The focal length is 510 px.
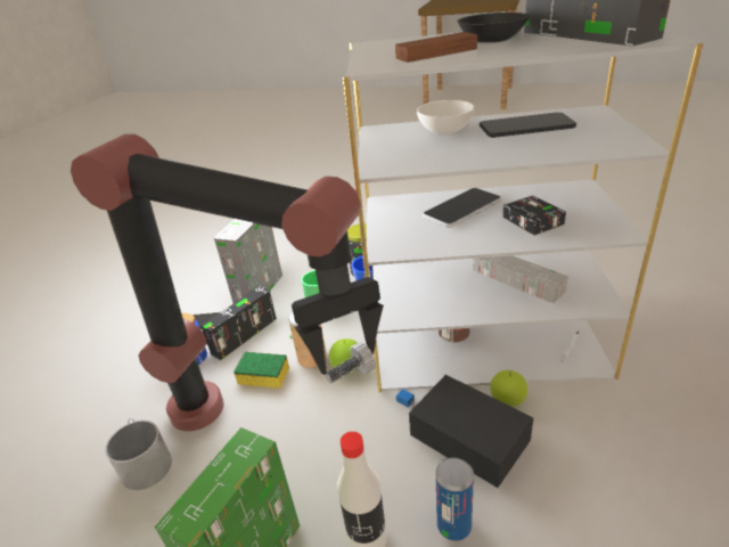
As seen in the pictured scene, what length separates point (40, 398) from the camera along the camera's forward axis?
1109 mm

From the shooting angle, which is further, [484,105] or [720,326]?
[484,105]

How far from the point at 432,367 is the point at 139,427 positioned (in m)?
0.574

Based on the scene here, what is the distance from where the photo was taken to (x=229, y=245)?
1.202 m

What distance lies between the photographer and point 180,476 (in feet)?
2.980

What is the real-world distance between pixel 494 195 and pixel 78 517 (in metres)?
0.944

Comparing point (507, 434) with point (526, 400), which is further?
point (526, 400)

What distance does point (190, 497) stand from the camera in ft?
2.090

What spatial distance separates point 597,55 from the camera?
678 mm

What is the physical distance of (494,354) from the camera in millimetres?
1080

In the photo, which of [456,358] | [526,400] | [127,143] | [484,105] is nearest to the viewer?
[127,143]

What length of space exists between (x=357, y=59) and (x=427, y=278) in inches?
18.39

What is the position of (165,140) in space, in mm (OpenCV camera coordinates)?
(-1000, -667, 2570)

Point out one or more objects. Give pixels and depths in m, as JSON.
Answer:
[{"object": "bolt", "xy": [358, 360], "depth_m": 0.794}, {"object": "box", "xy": [238, 323], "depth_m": 1.165}]

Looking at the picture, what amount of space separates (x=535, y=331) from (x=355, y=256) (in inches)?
18.91

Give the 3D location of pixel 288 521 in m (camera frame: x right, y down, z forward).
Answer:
(-0.115, 0.375, 0.774)

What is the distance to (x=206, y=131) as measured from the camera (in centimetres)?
263.4

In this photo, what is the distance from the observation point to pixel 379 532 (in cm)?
74.0
